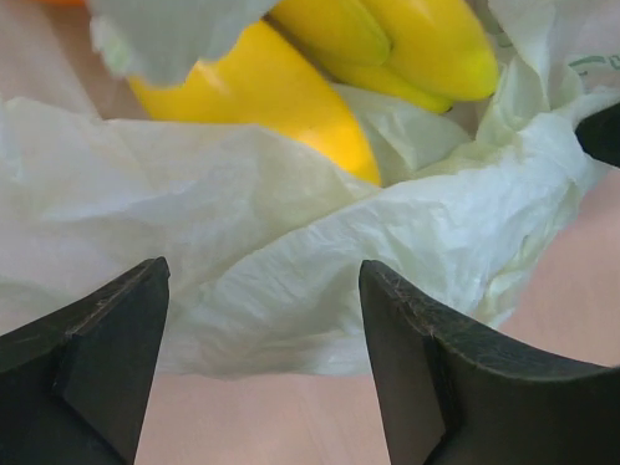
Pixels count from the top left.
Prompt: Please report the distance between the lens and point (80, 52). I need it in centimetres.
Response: I'd say 18 cm.

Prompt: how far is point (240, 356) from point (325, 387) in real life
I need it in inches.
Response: The distance is about 3 in.

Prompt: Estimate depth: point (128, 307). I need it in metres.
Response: About 0.11 m.

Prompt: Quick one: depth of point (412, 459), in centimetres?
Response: Roughly 10 cm.

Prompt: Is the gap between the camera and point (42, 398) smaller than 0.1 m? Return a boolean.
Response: true

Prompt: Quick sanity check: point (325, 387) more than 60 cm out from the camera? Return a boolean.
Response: false

